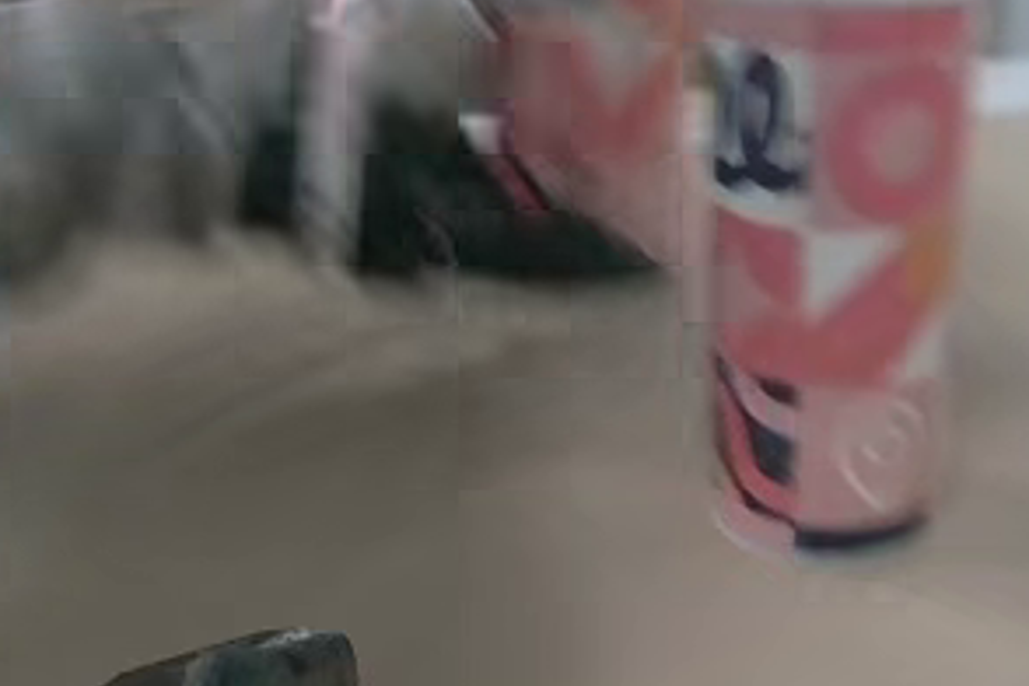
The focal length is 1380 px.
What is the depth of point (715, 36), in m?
0.333
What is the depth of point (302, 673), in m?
0.087
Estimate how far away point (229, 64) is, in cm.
42.4
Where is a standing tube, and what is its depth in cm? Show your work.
Pixel: (834, 246)
Edge pixels: (709, 249), (954, 256)
Size in pixels = sqrt((954 - 709)**2 + (256 - 249)**2) = 245 px
Actual size ~ 6.3 cm
Depth = focal length * actual size / size in pixels = 1380 * 6.3 / 245 = 35.5 cm
